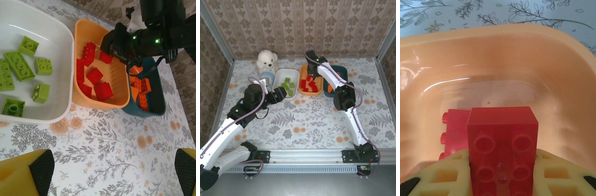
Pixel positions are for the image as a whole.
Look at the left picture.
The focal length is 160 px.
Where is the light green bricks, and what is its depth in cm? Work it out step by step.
Pixel: (19, 65)
Opposite edges: (10, 52), (27, 79)
Span in pixels = √((27 − 10)² + (79 − 52)²) = 32 px
Physical span ≈ 6.6 cm
Depth = focal length × physical span / span in pixels = 160 × 6.6 / 32 = 33.0 cm
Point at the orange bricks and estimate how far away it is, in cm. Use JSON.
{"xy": [140, 92], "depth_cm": 55.3}
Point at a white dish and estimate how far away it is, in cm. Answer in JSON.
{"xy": [56, 45], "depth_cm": 39.4}
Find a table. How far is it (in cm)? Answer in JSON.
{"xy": [114, 134], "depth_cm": 43.0}
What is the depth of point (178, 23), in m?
0.253
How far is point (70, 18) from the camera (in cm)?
48.6
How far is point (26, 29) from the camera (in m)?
0.363
